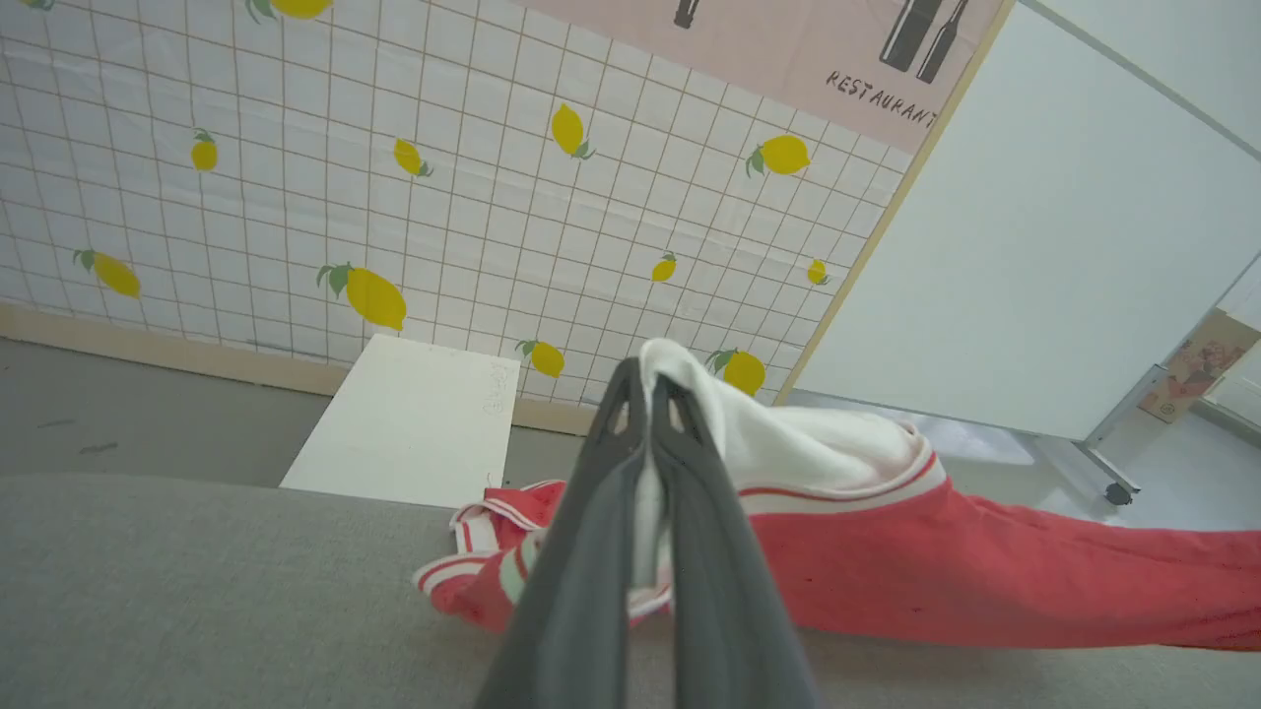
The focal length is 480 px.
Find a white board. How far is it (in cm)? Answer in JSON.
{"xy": [415, 423], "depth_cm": 60.7}
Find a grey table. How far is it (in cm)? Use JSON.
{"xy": [197, 591], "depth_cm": 20.7}
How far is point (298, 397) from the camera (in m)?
0.76
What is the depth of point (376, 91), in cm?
54.7
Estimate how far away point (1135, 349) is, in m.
1.20
